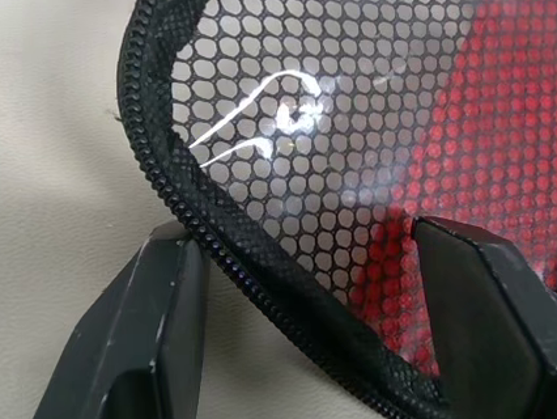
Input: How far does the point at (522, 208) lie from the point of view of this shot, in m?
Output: The point at (522, 208) lies at roughly 0.121 meters from the camera.
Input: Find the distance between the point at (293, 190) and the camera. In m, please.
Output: The point at (293, 190) has a depth from the camera of 0.104 meters.
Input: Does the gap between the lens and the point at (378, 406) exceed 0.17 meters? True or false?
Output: False.
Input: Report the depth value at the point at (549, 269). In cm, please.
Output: The depth of the point at (549, 269) is 11.8 centimeters.
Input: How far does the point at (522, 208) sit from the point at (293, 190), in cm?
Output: A straight line from the point at (293, 190) to the point at (522, 208) would be 5.7 centimeters long.
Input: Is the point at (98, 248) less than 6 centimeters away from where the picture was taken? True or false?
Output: False.
